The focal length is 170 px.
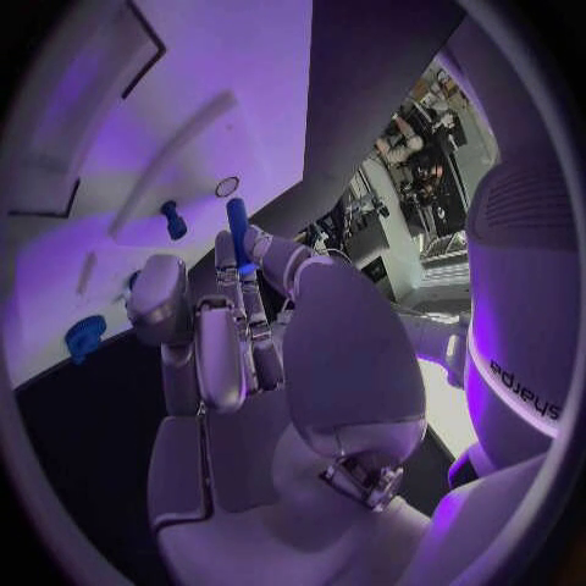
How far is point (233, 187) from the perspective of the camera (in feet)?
0.436

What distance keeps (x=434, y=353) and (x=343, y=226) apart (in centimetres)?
52.2

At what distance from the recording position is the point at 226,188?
0.418 ft

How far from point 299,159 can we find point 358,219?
1.517 m

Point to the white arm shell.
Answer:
(519, 330)

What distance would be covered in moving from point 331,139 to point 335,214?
546 millimetres

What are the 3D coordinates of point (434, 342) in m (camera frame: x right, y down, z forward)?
(0.378, 0.107, 0.323)

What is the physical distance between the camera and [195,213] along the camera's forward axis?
126 mm

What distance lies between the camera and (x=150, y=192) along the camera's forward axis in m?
0.071

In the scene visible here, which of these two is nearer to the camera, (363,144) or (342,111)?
(342,111)

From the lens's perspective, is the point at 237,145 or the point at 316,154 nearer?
the point at 237,145

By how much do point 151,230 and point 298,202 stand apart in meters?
0.267

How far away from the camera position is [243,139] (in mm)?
94

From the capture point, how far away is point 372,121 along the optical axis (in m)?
0.157

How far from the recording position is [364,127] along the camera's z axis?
0.544 ft

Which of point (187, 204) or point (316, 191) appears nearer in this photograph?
point (187, 204)

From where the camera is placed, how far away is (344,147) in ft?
0.647

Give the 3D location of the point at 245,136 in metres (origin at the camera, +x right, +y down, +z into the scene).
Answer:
(-0.030, -0.087, 0.092)
